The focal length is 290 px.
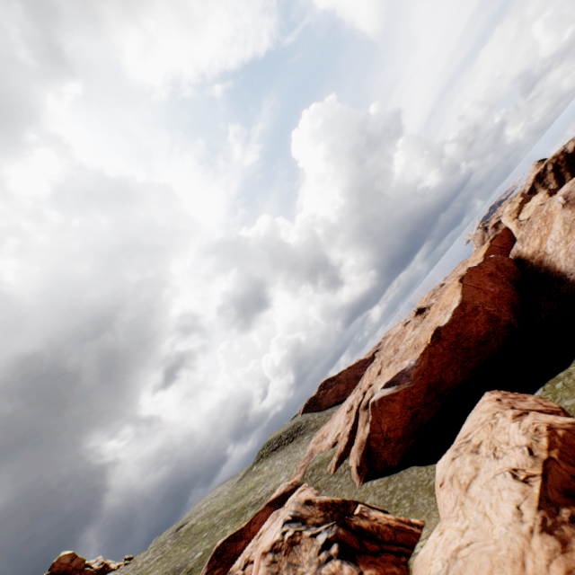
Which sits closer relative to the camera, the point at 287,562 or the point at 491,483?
the point at 491,483

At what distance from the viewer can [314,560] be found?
15.0 meters

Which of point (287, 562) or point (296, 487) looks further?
point (296, 487)

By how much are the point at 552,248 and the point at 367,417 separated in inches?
1352

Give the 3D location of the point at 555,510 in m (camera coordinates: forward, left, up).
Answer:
(10.92, -10.19, -8.48)

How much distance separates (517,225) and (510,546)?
200 ft

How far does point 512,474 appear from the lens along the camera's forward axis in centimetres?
1289

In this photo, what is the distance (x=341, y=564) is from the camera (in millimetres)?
14047

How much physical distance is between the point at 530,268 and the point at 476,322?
1981cm

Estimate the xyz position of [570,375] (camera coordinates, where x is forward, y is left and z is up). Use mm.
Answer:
(21734, -21429, -6690)

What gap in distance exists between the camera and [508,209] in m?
63.0

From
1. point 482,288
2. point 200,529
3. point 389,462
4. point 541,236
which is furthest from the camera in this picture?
point 200,529

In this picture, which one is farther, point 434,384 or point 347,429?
point 347,429

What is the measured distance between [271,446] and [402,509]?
50155 millimetres

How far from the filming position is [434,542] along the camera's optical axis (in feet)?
45.6

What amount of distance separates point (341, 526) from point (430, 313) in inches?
1251

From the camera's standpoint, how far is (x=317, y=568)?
569 inches

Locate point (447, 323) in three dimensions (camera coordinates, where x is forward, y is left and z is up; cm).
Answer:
(3250, -1813, -411)

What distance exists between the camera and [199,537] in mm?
44000

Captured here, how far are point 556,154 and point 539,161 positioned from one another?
7.40 meters

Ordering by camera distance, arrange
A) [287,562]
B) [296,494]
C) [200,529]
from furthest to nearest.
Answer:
[200,529], [296,494], [287,562]

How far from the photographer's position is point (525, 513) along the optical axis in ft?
37.4

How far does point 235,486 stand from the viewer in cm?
6094
